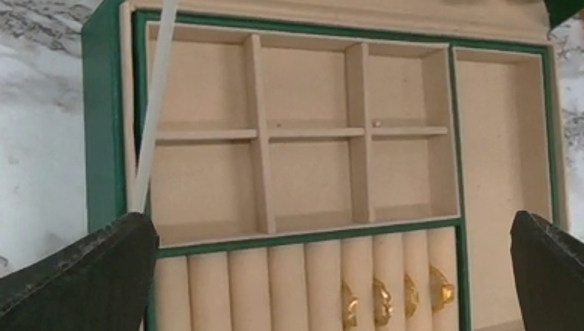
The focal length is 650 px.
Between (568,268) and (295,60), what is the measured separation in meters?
0.19

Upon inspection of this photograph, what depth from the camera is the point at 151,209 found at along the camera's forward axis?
24.0cm

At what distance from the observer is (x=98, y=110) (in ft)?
0.87

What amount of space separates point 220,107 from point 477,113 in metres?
0.14

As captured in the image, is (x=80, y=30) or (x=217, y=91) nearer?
(x=217, y=91)

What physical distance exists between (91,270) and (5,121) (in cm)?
18.1

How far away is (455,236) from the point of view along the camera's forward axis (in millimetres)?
305

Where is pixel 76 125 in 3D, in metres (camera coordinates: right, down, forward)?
(-0.090, -0.017, 0.286)

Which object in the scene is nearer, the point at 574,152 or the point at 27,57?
the point at 27,57

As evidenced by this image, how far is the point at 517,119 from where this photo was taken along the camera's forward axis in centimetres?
34.1

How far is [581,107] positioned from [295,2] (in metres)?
0.26

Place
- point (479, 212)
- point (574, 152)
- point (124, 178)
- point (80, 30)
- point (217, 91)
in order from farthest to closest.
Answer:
point (574, 152), point (479, 212), point (80, 30), point (217, 91), point (124, 178)

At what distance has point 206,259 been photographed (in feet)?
0.82

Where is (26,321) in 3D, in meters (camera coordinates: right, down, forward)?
(-0.036, 0.022, 0.095)

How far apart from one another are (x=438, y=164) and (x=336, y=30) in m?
0.08

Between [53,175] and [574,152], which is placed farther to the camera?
[574,152]

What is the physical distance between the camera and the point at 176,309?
0.800ft

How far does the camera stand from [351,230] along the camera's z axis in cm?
27.6

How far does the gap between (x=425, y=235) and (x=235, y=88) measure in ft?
0.36

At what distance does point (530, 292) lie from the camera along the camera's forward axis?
0.13 meters

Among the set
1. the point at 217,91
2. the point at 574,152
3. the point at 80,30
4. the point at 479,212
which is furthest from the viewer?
the point at 574,152

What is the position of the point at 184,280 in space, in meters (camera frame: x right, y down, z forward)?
(-0.039, 0.042, 0.246)

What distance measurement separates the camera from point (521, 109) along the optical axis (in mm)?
341
